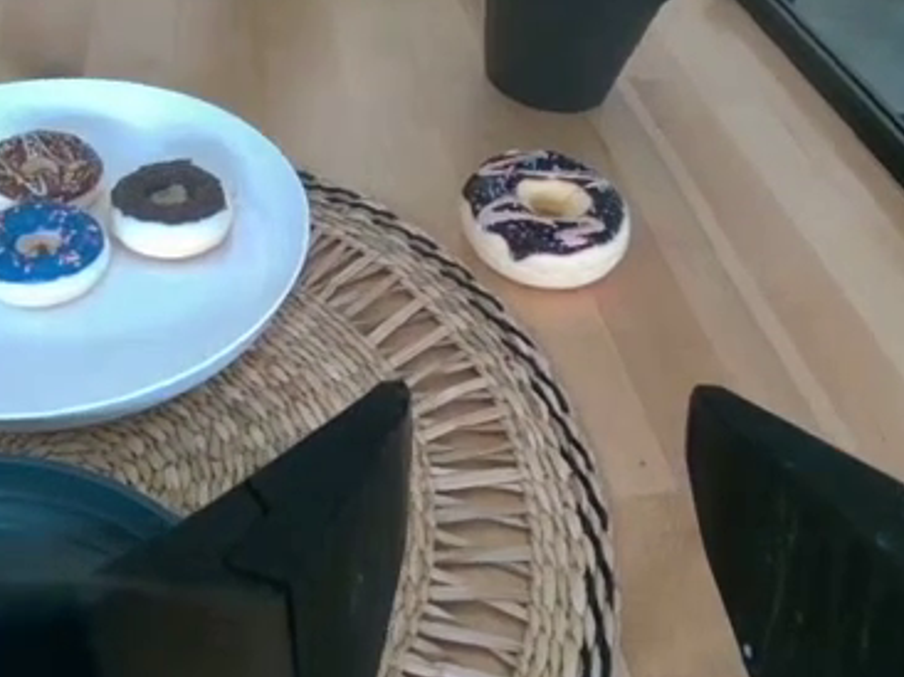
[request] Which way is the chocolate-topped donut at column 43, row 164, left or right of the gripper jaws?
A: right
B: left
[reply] B
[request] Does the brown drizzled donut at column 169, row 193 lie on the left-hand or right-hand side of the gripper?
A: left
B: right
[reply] A
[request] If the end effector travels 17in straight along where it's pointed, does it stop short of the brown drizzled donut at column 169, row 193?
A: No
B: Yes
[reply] A
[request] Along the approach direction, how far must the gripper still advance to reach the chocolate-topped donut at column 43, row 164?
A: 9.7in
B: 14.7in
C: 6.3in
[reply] A
